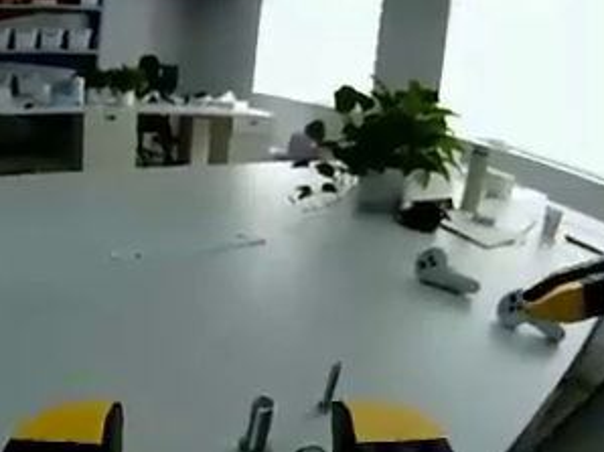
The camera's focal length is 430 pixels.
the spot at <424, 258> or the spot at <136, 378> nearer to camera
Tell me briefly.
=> The spot at <136, 378>.
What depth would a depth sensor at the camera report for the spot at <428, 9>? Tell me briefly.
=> About 268.2 cm.
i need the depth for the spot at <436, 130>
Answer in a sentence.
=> It's roughly 111.0 cm from the lens.
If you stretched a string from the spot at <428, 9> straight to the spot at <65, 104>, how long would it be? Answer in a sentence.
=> The distance is about 280.3 cm.
